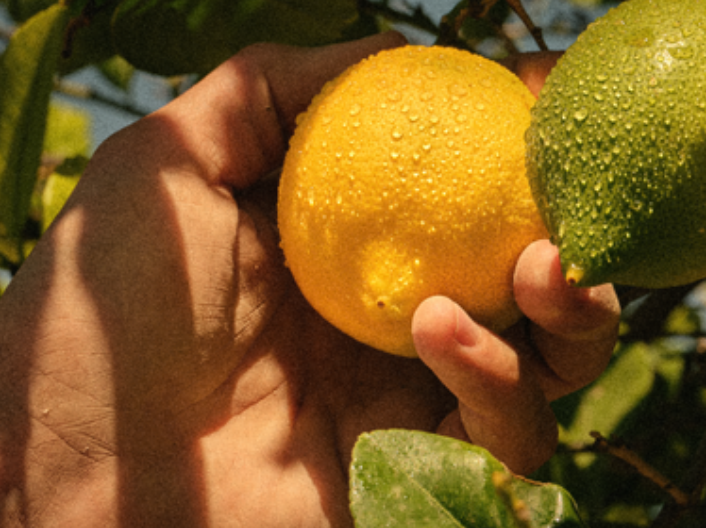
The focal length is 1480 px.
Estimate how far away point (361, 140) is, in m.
0.358
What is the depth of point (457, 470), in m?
0.308
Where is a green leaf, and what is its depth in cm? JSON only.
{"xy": [23, 114], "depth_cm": 44.2}
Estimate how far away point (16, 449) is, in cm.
40.8
